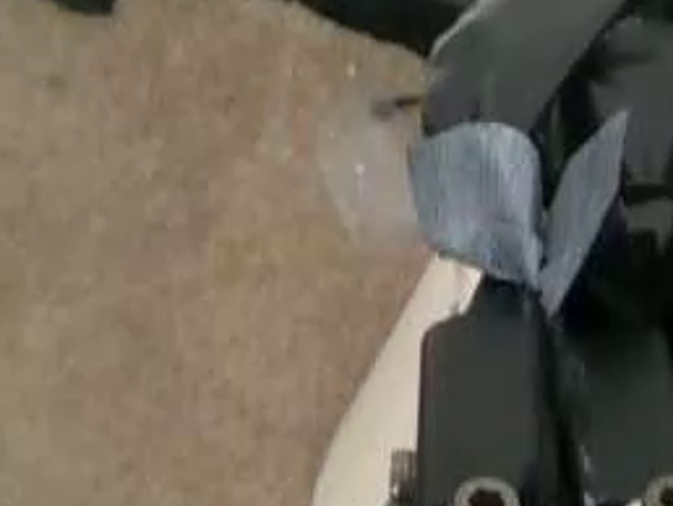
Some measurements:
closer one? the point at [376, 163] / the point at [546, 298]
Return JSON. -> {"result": "point at [546, 298]"}
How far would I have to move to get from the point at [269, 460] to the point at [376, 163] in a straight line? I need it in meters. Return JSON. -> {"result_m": 0.158}
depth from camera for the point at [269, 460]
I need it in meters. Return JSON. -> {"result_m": 0.447}
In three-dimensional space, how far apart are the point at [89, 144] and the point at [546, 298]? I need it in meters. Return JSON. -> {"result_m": 0.386}
